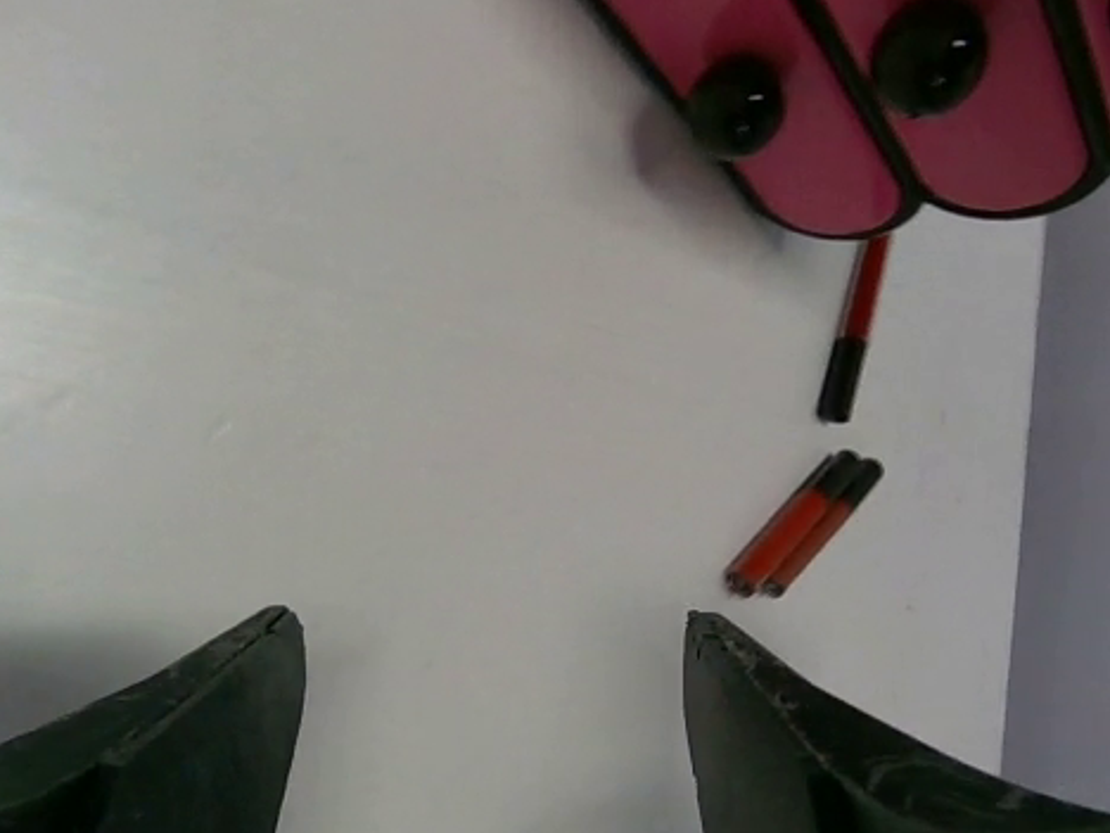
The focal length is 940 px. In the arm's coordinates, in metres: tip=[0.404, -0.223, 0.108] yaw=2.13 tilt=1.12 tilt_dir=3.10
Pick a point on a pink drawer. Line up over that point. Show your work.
Pink drawer: at (696, 8)
Where the gripper would land: (197, 588)
Gap right in the image ≈ 0.140 m
Gap up in the image ≈ 0.165 m
Image right, in the arm's axes = (cos(yaw), sin(yaw)) = (cos(2.13), sin(2.13)) = (-0.531, 0.848)
Image up, in the arm's axes = (-sin(yaw), cos(yaw)) = (-0.848, -0.531)
Move = gap right · image right + gap up · image up = 0.140 · (-0.531, 0.848) + 0.165 · (-0.848, -0.531) = (-0.214, 0.031) m
New position = tip + move = (0.404, -0.223) + (-0.214, 0.031) = (0.190, -0.192) m
Distance to move = √((-0.214)² + 0.031²) = 0.216 m
Already lined up (within 0.02 m)? 0.216 ≥ 0.02, so no
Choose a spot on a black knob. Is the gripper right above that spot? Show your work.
Black knob: at (933, 43)
Where the gripper would land: (197, 588)
Gap right in the image ≈ 0.154 m
Gap up in the image ≈ 0.141 m
Image right, in the arm's axes = (cos(yaw), sin(yaw)) = (cos(2.13), sin(2.13)) = (-0.531, 0.848)
Image up, in the arm's axes = (-sin(yaw), cos(yaw)) = (-0.848, -0.531)
Move = gap right · image right + gap up · image up = 0.154 · (-0.531, 0.848) + 0.141 · (-0.848, -0.531) = (-0.201, 0.056) m
New position = tip + move = (0.404, -0.223) + (-0.201, 0.056) = (0.203, -0.167) m
Distance to move = √((-0.201)² + 0.056²) = 0.209 m
Lined up (within 0.02 m)? 0.209 ≥ 0.02, so no
